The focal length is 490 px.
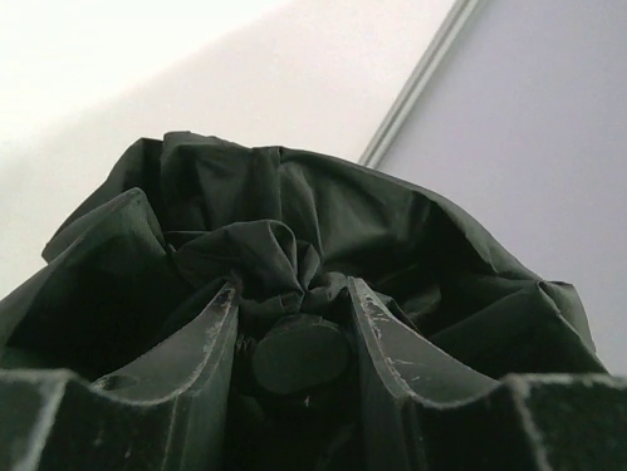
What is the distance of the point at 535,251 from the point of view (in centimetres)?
74.3

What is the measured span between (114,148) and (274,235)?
0.531m

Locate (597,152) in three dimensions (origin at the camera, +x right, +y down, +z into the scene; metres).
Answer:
(0.408, -0.119, 0.705)

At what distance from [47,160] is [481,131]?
25.50 inches

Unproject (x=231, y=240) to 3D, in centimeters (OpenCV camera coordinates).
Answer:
(-2.6, 0.2, 15.8)

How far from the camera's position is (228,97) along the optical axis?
68.3 centimetres

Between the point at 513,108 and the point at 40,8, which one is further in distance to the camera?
the point at 513,108

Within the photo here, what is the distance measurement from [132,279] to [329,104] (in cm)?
70.7

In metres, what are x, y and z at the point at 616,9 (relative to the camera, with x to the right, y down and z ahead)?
(0.438, -0.327, 0.710)

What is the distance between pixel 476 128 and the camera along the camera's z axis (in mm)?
820

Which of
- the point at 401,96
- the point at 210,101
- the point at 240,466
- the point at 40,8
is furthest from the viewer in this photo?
the point at 401,96

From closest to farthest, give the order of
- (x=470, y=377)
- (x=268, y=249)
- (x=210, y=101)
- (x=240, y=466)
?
(x=470, y=377) < (x=240, y=466) < (x=268, y=249) < (x=210, y=101)

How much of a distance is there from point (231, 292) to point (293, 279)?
0.022m

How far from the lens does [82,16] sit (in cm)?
50.4

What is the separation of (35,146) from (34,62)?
0.101 metres

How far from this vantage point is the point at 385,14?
78.0 centimetres

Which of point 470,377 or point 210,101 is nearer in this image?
point 470,377

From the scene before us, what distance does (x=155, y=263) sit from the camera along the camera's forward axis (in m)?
0.164

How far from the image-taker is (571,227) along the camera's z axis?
0.716 m

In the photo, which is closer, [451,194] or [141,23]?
[141,23]

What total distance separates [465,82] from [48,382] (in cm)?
89.5

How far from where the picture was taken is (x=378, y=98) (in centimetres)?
89.3

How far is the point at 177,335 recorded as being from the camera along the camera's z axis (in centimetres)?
10.1
